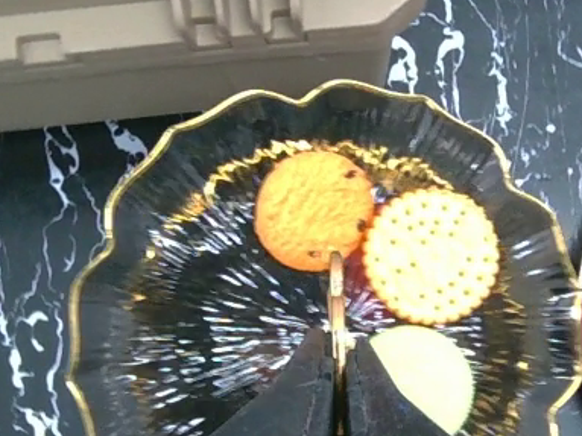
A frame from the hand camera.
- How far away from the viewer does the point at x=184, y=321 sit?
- about 8.6 inches
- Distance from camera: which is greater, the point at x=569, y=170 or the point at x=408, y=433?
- the point at x=569, y=170
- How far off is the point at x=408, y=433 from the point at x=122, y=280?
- about 5.8 inches
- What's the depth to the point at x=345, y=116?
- about 9.2 inches
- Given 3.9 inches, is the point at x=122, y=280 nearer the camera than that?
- no
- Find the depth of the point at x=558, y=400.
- about 8.4 inches
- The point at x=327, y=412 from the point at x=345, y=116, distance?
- about 5.9 inches
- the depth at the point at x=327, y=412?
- about 3.9 inches
